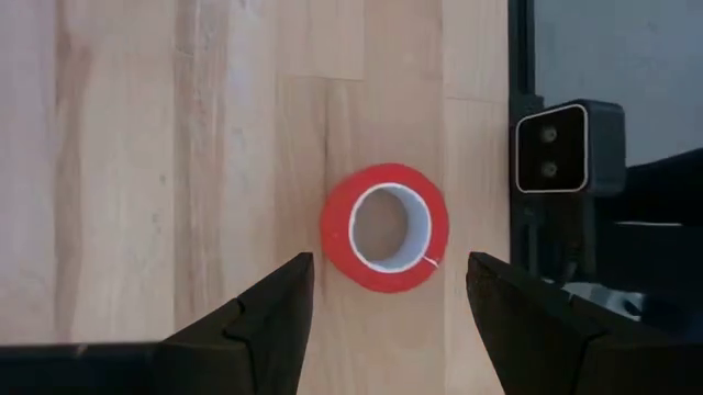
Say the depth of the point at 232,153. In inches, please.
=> 6.8 in
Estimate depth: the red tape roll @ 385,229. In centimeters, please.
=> 19.1 cm
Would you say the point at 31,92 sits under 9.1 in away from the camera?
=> yes
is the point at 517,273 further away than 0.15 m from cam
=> no
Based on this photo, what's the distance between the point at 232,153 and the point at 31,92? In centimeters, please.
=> 8.6 cm
